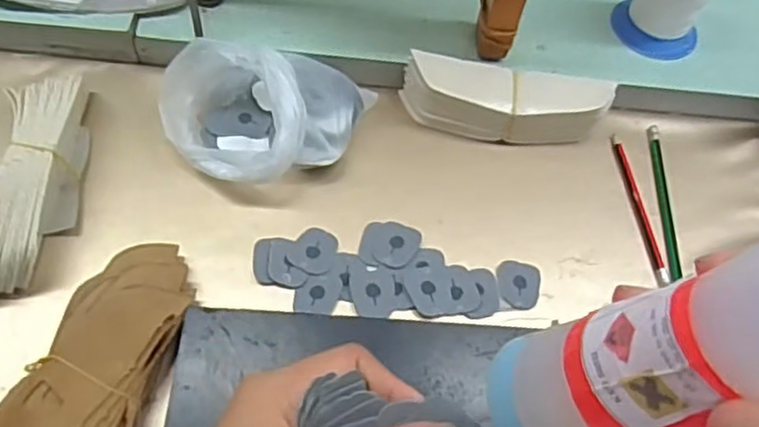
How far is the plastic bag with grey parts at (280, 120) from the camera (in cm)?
54.5
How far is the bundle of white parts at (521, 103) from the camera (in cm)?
58.5
